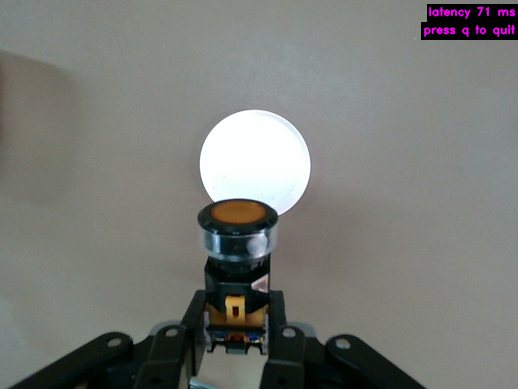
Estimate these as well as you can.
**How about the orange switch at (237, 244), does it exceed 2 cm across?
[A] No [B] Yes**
[B]

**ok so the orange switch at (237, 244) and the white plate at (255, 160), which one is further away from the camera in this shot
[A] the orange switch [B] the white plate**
[B]

